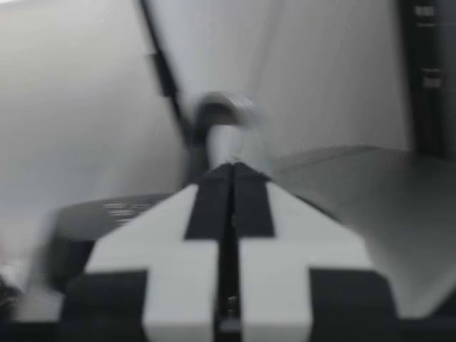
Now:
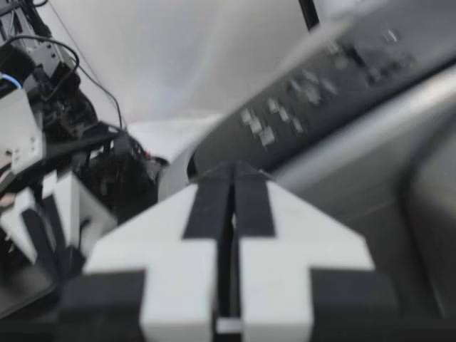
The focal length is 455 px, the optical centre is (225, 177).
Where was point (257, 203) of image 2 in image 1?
on the gripper
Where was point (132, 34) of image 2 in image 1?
[32, 176]
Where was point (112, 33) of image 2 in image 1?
[11, 175]
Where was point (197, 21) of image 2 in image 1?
[97, 169]
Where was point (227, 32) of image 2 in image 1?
[125, 180]
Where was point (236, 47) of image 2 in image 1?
[133, 194]
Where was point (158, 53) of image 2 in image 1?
[57, 195]
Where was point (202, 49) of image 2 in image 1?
[100, 194]
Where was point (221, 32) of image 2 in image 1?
[119, 180]
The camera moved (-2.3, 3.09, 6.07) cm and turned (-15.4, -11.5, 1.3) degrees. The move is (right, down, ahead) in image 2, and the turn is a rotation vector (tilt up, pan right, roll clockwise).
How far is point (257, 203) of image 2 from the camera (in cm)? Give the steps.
Match in image 1: it moves with the camera, so can't triangulate
Depth ≈ 8.6 cm
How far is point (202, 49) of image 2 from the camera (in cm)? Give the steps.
Match in image 1: (100, 194)
Lens distortion: small
Without the rotation = (100, 194) rotated by (15.4, 11.5, -1.3) degrees = (192, 73)
Disparity in y = 73 − 49 = 24 px
Pixels from centre = 73 − 177 = -104 px
Depth = (focal length × move down − pixels from centre × move ahead) / disparity = (455 × 3.09 − (-104) × 6.07) / 24 = (1405.95 − (-631.28)) / 24 = 2037.23 / 24 = 84.9 cm
